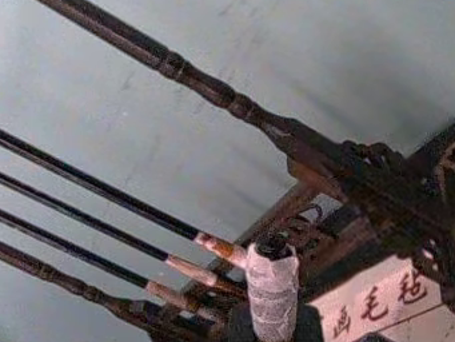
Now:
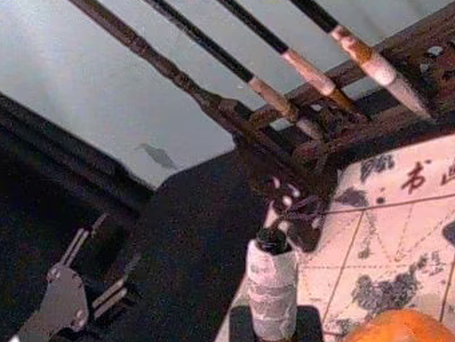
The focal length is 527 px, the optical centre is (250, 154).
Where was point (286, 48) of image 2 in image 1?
[166, 256]
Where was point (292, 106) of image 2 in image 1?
[190, 297]
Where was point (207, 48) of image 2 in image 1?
[102, 267]
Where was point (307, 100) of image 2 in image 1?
[200, 291]
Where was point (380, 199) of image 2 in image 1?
out of view
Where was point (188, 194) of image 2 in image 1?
out of view
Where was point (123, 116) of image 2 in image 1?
[60, 322]
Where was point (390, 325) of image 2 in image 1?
out of view
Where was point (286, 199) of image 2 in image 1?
out of view
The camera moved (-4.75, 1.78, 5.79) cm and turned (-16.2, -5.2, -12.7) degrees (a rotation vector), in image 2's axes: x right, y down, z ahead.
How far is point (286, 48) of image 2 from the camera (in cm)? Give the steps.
In image 1: (166, 256)
Lens distortion: small
Without the rotation = (166, 256) rotated by (16.2, 5.2, 12.7) degrees = (211, 91)
Shift in x = 211 - 286 = -75 px
Pixels from centre = 211 - 250 = -39 px
Depth = (focal length · move right - pixels from centre · move ahead) / shift = (527 · (-4.75) - (-39) · 5.79) / (-75) = (-2503.25 - (-225.81)) / (-75) = -2277.44 / (-75) = 30.4 cm
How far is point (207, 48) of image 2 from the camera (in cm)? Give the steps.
In image 1: (102, 267)
Lens distortion: small
Without the rotation = (102, 267) rotated by (16.2, 5.2, 12.7) degrees = (150, 88)
Shift in x = 150 - 207 = -57 px
Pixels from centre = 150 - 250 = -100 px
Depth = (focal length · move right - pixels from centre · move ahead) / shift = (527 · (-4.75) - (-100) · 5.79) / (-57) = (-2503.25 - (-579)) / (-57) = -1924.25 / (-57) = 33.8 cm
